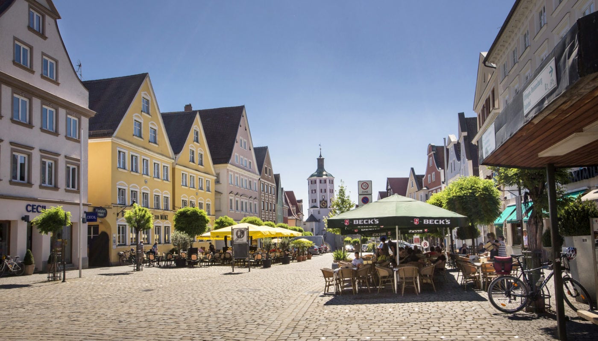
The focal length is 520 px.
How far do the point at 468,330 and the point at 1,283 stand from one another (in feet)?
60.5

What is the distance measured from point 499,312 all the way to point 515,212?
79.5 feet

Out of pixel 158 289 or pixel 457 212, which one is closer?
pixel 158 289

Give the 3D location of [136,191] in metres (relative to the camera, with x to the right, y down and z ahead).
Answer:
(-11.93, 1.52, 38.06)

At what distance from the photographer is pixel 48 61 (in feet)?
93.0

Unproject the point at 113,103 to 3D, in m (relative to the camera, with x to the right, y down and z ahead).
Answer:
(-13.56, -4.92, 38.00)

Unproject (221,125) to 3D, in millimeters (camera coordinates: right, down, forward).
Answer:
(-9631, -5515, 64250)

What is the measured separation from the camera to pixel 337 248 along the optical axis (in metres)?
79.9

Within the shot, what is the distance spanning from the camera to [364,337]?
27.3ft

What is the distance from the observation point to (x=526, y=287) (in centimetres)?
979

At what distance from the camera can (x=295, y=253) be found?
39750 mm

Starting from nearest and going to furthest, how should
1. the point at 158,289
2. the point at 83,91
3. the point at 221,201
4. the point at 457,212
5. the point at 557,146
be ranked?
1. the point at 557,146
2. the point at 158,289
3. the point at 457,212
4. the point at 83,91
5. the point at 221,201

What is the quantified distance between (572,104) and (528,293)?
5.33m

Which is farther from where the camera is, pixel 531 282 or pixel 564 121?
pixel 531 282

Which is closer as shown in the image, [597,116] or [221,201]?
[597,116]

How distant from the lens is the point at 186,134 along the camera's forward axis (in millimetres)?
49625

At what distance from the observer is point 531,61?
25703 millimetres

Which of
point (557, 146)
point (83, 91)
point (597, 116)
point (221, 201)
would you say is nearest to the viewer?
point (597, 116)

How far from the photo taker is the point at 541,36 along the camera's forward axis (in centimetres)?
2370

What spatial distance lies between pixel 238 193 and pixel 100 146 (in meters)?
28.3

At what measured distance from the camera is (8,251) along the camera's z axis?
83.1 ft

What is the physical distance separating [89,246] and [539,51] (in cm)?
2903

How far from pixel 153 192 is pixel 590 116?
37.8 meters
